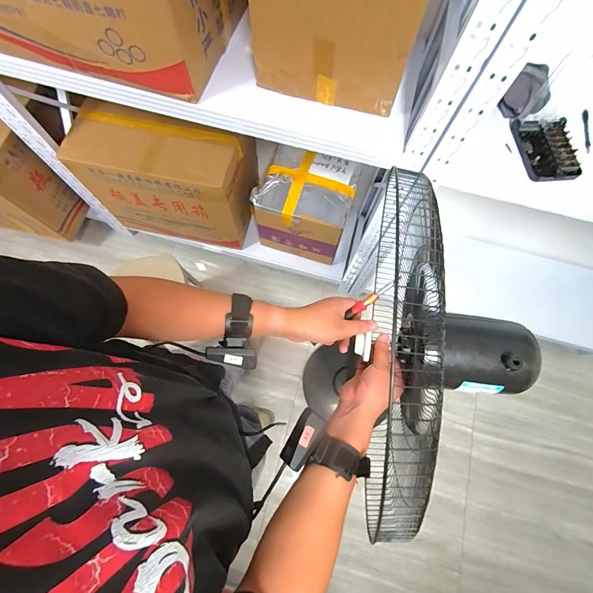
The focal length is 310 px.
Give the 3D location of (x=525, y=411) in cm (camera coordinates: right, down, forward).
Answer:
(103.7, 52.1, 139.5)

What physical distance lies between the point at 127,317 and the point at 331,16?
613mm

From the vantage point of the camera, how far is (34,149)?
1.070 meters

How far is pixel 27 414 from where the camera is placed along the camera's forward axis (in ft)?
0.643

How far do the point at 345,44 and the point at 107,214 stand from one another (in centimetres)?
124.4

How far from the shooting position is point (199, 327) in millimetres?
391

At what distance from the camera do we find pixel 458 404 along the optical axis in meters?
1.387

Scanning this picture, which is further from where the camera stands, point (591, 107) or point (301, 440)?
point (591, 107)

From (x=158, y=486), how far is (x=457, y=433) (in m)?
1.420

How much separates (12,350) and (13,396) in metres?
0.034

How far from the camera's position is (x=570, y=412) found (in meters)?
1.402

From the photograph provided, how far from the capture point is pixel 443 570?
1.169 metres

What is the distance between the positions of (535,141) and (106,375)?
92.1 centimetres

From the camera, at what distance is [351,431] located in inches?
15.45

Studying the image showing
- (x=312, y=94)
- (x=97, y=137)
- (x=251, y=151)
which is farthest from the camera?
(x=251, y=151)

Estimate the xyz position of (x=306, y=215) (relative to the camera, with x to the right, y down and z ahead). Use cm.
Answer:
(3.8, -30.2, 114.4)

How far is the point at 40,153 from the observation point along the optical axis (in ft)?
3.528

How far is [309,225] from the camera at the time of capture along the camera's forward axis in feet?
3.826

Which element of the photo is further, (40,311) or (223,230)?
(223,230)

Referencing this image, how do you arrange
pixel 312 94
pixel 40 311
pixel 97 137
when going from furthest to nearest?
pixel 97 137
pixel 312 94
pixel 40 311

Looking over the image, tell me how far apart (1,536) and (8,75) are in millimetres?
1072

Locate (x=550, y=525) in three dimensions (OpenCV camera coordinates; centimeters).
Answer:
(100.5, 90.5, 122.1)

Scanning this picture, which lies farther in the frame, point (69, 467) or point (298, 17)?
point (298, 17)
